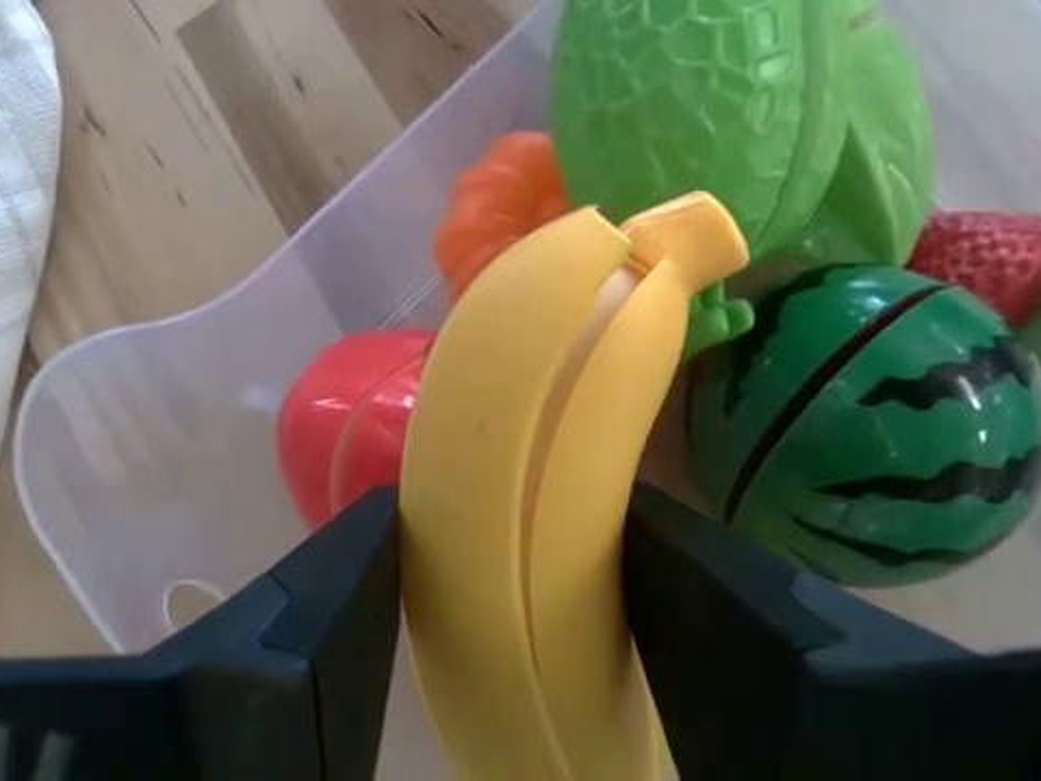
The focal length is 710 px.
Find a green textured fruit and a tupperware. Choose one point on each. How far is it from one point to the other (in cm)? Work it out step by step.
Green textured fruit: at (875, 413), depth ~ 10.9 cm
Tupperware: at (165, 519), depth ~ 19.9 cm
Difference across the image ~ 15.0 cm
Depth difference = 19.9 - 10.9 = 9.0 cm
Distance = sqrt(difference across the image**2 + depth difference**2) = sqrt(15.0**2 + 9.0**2) = 17.5 cm
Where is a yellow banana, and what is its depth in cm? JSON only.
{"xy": [551, 365], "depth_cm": 8.6}
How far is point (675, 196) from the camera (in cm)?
11.0
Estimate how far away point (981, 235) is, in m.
0.14
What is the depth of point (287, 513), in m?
0.19
